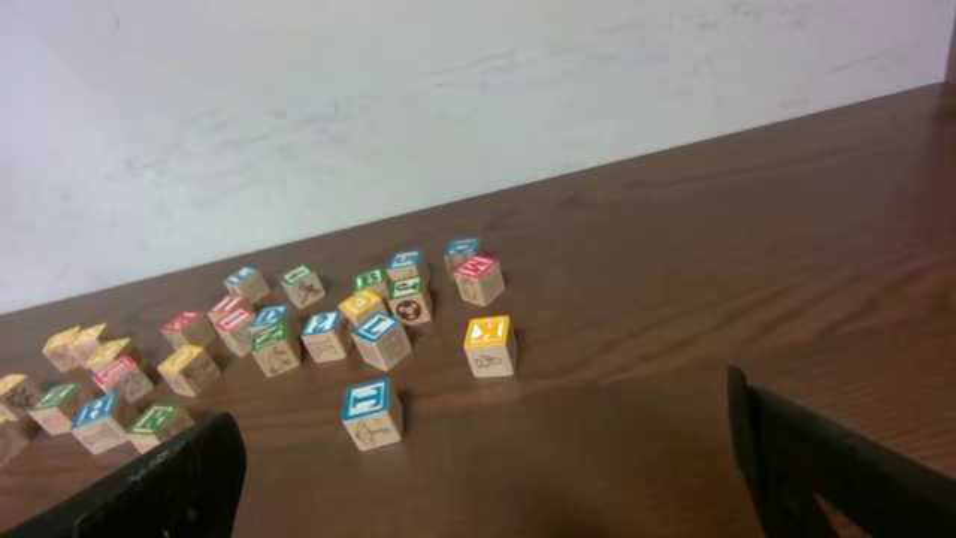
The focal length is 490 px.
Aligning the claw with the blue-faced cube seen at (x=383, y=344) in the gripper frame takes 70 millimetres to the left and 136 millimetres down.
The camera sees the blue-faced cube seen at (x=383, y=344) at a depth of 369 millimetres.
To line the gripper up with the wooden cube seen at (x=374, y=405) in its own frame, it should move 64 millimetres to the left and 137 millimetres down.
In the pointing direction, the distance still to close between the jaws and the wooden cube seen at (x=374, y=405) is 171 millimetres.
